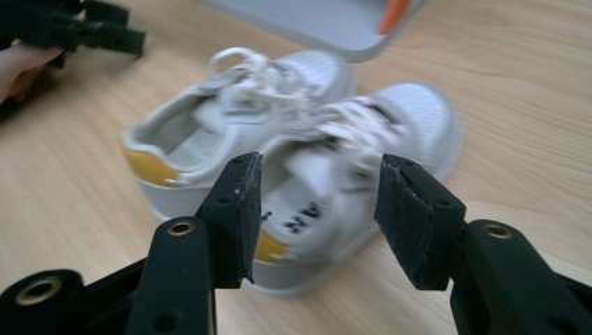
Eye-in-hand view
The spot at (221, 66) is how far from the camera? [inches] about 10.9 inches
Quick one: depth of the spot at (229, 240)? [inches] about 3.0 inches
From where this photo was taken, how far away is the spot at (200, 172)? [inches] about 5.8 inches
